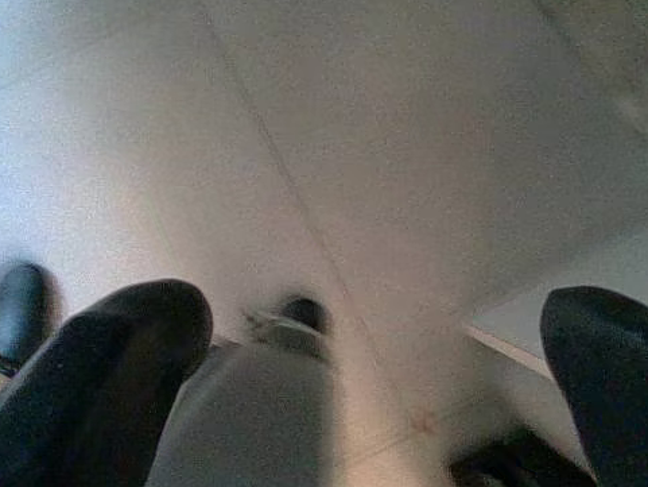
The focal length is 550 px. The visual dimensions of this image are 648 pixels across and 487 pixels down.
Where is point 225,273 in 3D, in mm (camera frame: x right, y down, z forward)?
(-108, 33, 600)

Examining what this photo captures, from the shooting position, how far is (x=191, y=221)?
1.954 ft

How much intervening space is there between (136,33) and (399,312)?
0.418 metres

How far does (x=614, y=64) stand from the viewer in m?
0.596

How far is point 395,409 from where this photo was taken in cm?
61.6

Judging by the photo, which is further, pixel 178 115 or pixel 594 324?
pixel 178 115

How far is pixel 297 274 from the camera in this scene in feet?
1.979

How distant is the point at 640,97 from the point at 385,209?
0.306m

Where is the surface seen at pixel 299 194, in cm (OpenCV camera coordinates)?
(-2.6, -5.3, 59.7)

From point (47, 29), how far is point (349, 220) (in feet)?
1.265

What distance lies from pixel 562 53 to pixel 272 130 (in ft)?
1.077

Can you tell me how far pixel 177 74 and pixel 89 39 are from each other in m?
0.102

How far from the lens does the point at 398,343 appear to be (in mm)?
611

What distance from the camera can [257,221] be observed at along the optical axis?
1.961 ft

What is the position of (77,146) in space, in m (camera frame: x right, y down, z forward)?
(-0.267, -0.105, 0.590)

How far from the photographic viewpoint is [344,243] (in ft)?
1.975

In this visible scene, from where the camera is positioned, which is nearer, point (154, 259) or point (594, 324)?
point (594, 324)

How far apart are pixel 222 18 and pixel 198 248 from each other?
25.0 cm

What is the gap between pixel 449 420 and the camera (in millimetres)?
618

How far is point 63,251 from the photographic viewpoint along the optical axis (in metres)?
0.593
